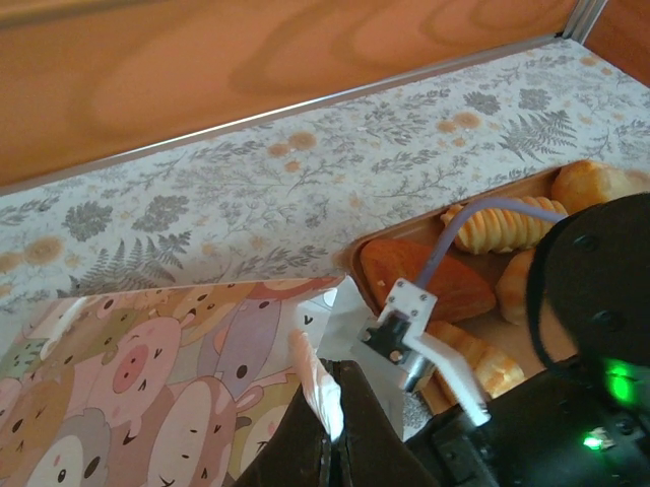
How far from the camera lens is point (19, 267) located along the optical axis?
0.45 meters

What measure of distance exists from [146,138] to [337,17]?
333mm

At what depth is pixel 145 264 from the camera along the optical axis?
453mm

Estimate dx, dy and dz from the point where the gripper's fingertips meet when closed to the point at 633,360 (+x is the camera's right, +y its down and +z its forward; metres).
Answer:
(0.079, -0.002, 0.008)

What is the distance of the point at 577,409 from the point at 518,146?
0.50 metres

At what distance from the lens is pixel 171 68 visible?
1.727 ft

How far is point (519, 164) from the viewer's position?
56.1 cm

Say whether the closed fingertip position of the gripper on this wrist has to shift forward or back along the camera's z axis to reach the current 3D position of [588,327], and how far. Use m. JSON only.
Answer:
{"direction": "forward", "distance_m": 0.018}

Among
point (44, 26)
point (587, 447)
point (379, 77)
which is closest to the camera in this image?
point (587, 447)

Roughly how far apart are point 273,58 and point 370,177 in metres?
0.23

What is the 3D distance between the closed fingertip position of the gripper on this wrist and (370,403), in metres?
0.03

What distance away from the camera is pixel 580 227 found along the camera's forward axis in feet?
0.42

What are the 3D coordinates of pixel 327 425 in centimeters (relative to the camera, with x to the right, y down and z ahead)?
(0.0, 3.0, 6.4)

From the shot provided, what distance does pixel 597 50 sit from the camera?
78.7cm

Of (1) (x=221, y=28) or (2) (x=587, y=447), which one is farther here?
(1) (x=221, y=28)

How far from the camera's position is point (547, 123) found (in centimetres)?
61.6

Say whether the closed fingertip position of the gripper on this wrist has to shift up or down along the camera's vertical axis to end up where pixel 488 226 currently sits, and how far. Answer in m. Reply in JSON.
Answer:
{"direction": "up", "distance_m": 0.051}

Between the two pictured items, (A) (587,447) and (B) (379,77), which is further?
(B) (379,77)

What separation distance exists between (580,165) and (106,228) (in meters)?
0.59

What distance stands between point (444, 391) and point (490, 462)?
0.699ft

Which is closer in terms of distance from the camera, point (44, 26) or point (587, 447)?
point (587, 447)

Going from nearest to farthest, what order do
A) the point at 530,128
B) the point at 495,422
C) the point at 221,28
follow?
the point at 495,422, the point at 221,28, the point at 530,128

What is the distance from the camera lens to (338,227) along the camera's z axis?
0.49 meters

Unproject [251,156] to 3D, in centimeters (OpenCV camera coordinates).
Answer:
(-10.5, -12.1, 55.8)

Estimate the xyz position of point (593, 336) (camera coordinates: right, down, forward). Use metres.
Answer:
(0.076, 0.027, 0.112)

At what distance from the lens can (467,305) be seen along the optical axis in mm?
402

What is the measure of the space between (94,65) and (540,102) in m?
0.66
